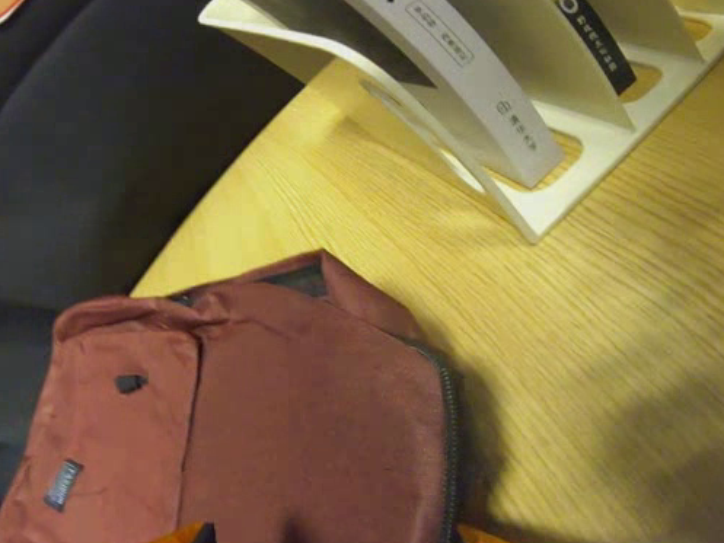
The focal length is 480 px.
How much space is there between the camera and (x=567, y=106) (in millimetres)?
235

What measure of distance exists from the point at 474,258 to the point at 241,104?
0.48 meters

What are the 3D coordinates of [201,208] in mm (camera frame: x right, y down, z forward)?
(-225, -108, 635)

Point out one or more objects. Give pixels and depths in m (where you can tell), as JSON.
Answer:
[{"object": "black cloth wall", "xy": [35, 156], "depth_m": 0.475}, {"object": "bookshelf", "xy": [619, 95]}]

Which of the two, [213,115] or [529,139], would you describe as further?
[213,115]

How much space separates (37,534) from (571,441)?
35.0 cm

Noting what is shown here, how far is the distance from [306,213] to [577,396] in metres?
0.30

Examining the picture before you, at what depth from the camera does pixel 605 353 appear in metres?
0.17

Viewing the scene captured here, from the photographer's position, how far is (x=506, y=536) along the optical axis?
14.8 cm

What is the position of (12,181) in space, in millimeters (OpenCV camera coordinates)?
(-444, -159, 476)

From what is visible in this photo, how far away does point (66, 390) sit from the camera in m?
0.31

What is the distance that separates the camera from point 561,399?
6.82 inches

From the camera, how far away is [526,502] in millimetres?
153

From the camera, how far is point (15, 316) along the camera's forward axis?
59.3cm

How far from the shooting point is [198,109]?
563mm

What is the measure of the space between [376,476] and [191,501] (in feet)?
0.35

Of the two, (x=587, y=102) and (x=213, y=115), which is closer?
(x=587, y=102)

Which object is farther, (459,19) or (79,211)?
(79,211)
